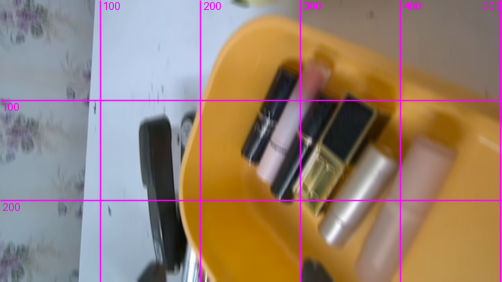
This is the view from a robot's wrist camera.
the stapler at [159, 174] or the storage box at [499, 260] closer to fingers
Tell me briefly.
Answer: The storage box.
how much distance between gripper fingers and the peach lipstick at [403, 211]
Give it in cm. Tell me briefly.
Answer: Looks like 11.3 centimeters.
